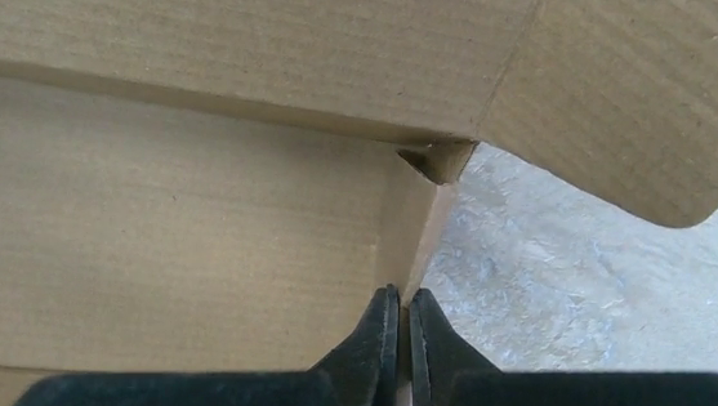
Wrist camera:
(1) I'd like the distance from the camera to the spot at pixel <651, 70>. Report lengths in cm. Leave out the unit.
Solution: 9.8
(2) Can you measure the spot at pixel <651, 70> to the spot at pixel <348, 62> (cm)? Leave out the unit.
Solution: 5.8
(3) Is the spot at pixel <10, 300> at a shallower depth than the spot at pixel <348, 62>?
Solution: no
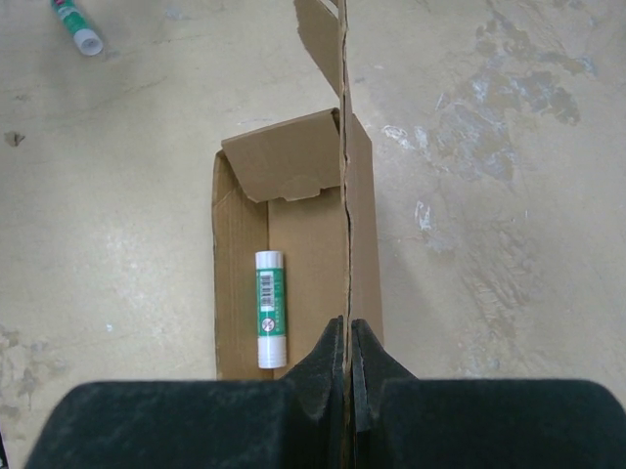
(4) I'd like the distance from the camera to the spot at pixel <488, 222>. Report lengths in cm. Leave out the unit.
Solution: 33.1
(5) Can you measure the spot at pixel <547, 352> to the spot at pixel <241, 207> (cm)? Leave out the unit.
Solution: 25.1
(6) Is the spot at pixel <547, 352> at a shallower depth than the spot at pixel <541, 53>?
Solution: yes
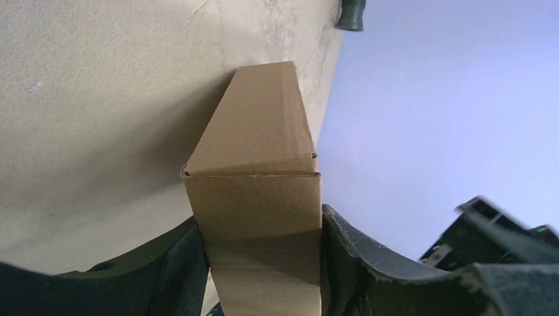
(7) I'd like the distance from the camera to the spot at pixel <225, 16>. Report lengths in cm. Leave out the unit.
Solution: 22.4
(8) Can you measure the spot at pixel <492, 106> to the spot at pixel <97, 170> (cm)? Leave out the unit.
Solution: 72.0
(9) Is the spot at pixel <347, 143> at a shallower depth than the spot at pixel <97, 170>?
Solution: no
